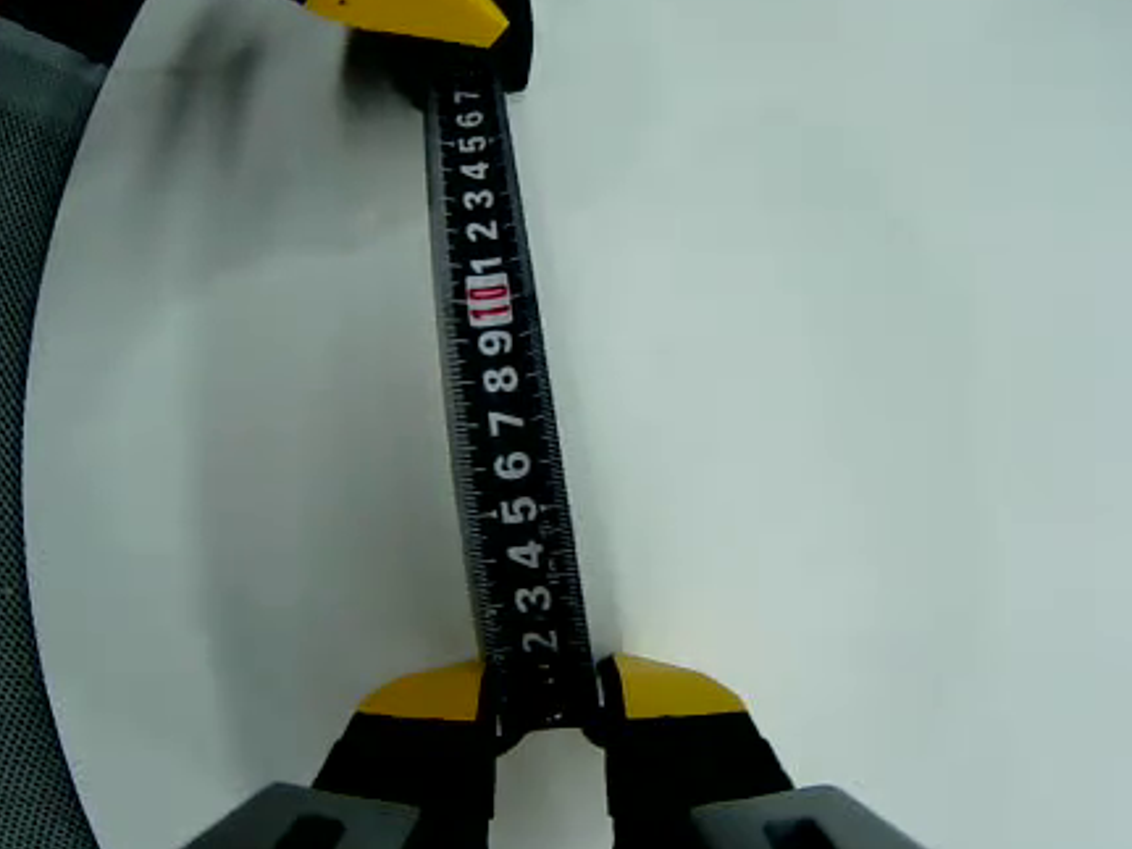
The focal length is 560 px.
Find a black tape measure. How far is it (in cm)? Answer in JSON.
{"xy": [505, 445], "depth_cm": 11.6}
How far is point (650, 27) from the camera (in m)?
0.164
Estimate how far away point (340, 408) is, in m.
0.140
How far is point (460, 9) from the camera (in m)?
0.107
